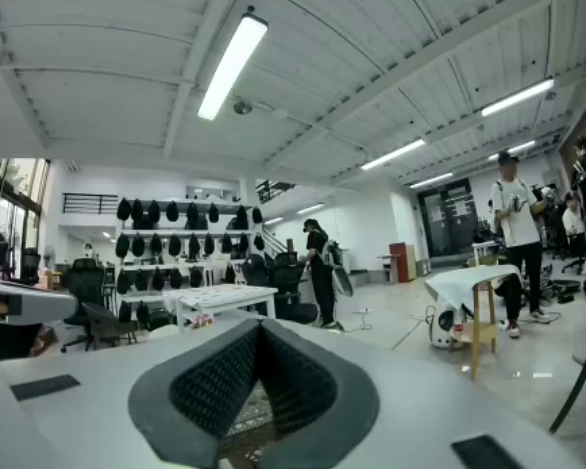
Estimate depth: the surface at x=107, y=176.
Approximately 616.9 cm.
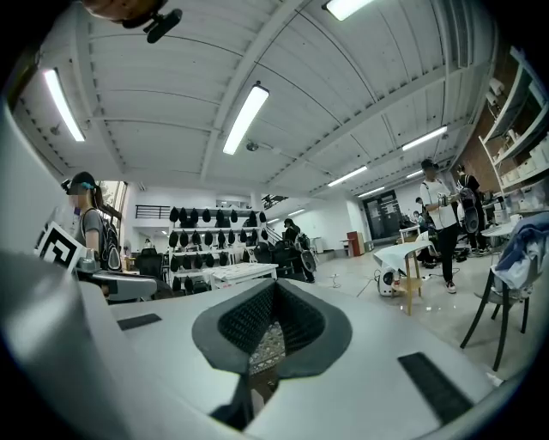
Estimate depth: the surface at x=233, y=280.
Approximately 106.9 cm.
